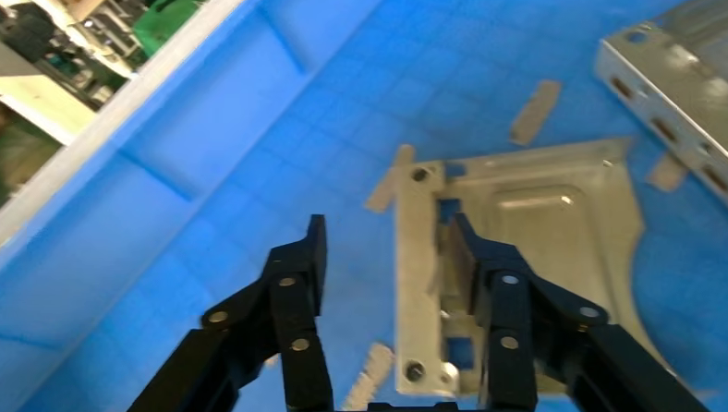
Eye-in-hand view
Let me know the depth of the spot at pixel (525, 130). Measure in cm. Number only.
23.5

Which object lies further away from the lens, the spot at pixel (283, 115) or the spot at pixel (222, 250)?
spot at pixel (283, 115)

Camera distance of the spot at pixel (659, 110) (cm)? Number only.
20.0

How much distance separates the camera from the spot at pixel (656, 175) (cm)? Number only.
20.3

